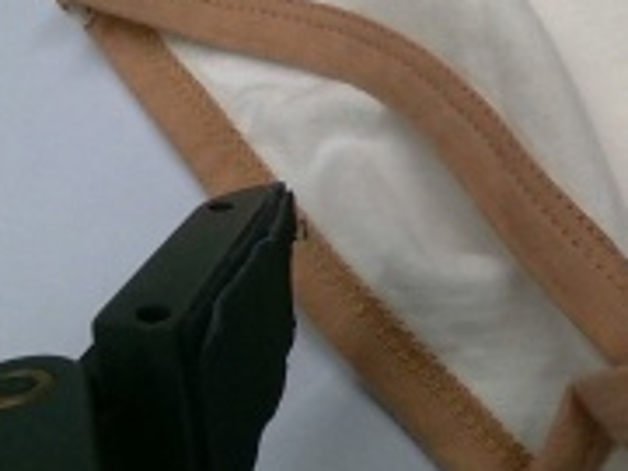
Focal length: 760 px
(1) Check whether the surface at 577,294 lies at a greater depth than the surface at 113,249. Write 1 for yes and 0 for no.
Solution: 0
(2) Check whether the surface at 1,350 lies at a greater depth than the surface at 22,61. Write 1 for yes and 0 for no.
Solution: 0
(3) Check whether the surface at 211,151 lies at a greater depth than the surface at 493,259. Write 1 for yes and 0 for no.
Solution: 1
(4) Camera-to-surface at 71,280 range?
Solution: 139 millimeters
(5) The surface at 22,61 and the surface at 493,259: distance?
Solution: 99 millimeters
